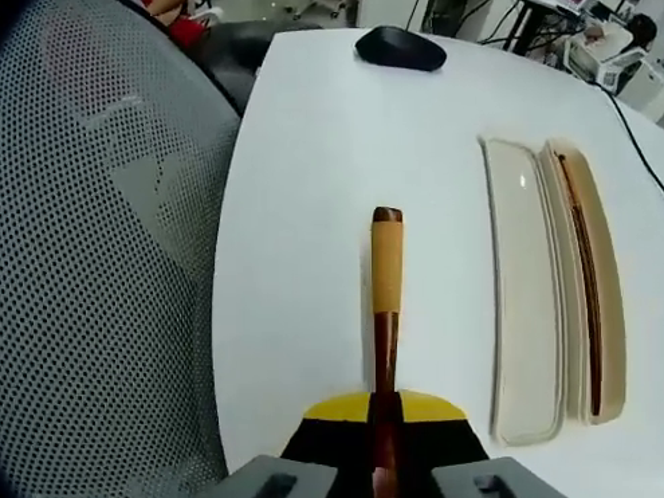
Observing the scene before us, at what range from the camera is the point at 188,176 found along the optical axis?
0.18 meters

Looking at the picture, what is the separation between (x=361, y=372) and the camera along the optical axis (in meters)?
0.14

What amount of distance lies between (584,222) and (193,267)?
305mm

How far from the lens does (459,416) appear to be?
0.07 m

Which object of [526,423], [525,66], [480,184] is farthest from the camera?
[525,66]

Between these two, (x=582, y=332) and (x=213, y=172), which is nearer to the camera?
(x=582, y=332)

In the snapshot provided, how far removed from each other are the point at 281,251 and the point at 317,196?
0.04 meters

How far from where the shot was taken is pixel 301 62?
26.6 cm

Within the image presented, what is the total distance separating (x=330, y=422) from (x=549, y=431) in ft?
0.50

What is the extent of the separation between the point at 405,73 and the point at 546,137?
16.5 cm

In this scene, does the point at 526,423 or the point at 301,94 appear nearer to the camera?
the point at 526,423

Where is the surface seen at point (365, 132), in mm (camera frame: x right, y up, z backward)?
(24, 93, -212)

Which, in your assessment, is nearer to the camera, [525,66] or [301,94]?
[301,94]

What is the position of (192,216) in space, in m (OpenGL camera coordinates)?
(-0.101, 0.024, -0.185)

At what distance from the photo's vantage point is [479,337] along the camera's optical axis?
14.4 centimetres

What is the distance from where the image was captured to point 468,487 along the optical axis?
42mm

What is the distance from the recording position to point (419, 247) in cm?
16.9

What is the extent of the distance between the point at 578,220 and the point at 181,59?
1.121 ft

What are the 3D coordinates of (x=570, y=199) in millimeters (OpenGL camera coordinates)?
(198, 47, -175)

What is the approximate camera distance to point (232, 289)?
0.534ft

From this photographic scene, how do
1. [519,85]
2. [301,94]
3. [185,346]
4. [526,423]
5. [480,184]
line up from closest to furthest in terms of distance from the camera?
[526,423] < [185,346] < [480,184] < [301,94] < [519,85]

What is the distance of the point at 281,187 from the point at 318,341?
10.6cm

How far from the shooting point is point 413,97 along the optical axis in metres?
0.23
